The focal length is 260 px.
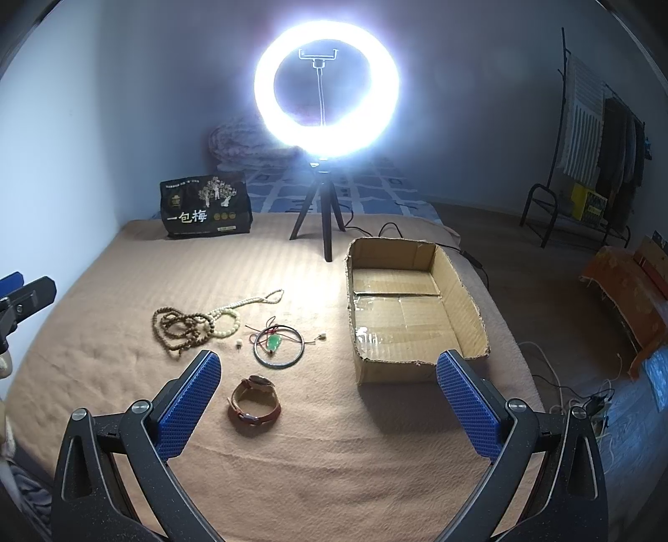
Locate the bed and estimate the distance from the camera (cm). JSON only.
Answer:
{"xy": [125, 375], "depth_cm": 26.7}

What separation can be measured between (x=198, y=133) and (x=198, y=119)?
0.070 meters

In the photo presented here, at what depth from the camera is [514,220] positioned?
1.606 meters

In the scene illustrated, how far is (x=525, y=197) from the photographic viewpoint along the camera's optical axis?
1580 mm

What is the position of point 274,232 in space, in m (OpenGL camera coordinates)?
(-0.130, 0.108, -0.604)

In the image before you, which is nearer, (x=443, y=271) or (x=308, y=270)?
(x=443, y=271)

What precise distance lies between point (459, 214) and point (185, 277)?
5.653 feet

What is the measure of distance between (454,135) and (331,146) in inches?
60.24

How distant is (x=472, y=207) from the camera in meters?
1.725

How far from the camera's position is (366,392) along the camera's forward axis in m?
0.285

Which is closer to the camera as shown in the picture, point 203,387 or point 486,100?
point 203,387

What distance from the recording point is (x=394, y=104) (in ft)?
1.170

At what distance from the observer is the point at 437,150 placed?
1.528m

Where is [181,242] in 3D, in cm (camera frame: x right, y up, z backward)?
(-36.8, 8.7, -56.2)

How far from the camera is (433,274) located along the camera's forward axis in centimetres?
44.7

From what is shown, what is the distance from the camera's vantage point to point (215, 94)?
103.0cm

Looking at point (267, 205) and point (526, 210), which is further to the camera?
point (526, 210)

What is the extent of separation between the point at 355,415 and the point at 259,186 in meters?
0.896
